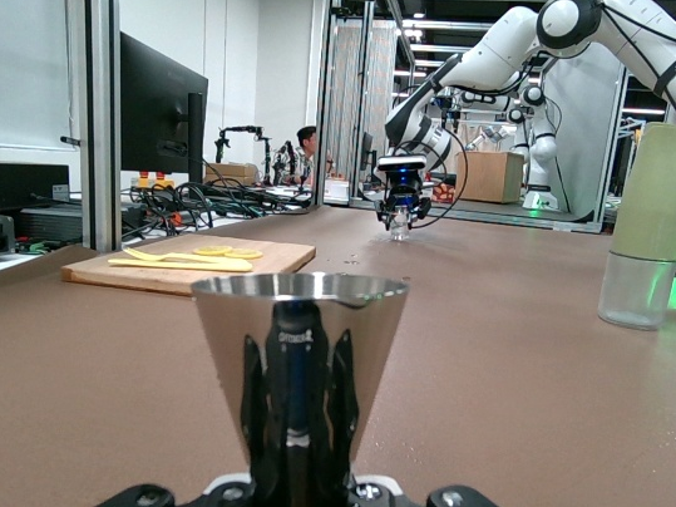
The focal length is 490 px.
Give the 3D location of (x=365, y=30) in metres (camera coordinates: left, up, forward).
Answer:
(-0.125, 1.003, 2.223)

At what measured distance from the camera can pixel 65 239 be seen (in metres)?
0.756

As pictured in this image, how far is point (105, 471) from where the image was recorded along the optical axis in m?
0.238

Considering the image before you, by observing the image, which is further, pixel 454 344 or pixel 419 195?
pixel 419 195

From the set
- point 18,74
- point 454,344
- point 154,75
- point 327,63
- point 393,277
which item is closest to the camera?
point 454,344

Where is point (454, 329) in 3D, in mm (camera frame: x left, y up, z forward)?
(-123, -80, 507)

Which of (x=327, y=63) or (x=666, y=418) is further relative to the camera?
(x=327, y=63)

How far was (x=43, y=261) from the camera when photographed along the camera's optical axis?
629mm

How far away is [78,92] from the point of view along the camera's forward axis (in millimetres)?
670

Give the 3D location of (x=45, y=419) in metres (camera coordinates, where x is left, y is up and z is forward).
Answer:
(0.171, -0.097, 0.280)

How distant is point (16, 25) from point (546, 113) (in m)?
2.930

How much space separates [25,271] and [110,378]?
347mm

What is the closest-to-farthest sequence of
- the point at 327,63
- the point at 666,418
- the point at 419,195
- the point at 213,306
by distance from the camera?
1. the point at 213,306
2. the point at 666,418
3. the point at 419,195
4. the point at 327,63

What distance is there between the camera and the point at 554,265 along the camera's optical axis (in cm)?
96.1

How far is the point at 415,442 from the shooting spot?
11.29 inches

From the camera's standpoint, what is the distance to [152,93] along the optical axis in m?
1.279

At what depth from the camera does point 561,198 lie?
2853mm

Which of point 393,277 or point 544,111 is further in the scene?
point 544,111

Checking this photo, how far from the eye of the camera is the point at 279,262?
2.257ft

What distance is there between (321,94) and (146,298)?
1418mm

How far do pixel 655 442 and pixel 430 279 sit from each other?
1.482ft

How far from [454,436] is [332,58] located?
1.718 m

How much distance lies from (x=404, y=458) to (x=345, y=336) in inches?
7.89
